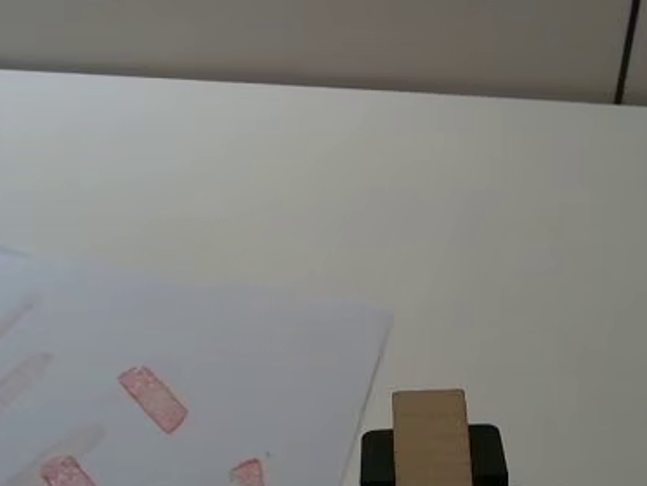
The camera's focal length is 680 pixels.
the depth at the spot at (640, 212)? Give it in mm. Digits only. 330
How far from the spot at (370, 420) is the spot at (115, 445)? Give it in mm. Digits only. 101
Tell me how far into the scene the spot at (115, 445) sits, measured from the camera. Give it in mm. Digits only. 279
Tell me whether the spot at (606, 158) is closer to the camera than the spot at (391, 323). no
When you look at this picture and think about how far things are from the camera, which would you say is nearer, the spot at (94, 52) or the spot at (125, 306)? spot at (125, 306)
